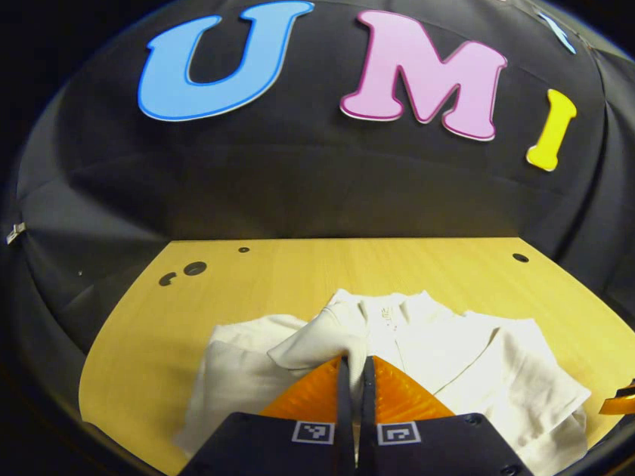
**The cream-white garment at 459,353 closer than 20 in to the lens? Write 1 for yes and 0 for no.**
1

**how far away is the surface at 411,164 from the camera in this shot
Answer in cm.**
About 45 cm from the camera.

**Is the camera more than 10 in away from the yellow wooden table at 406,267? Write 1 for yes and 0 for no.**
1

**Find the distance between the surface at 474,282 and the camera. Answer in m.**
0.41 m from the camera.

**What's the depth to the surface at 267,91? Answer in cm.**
It's about 34 cm away.

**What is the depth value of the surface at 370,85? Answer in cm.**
Maybe 34 cm.

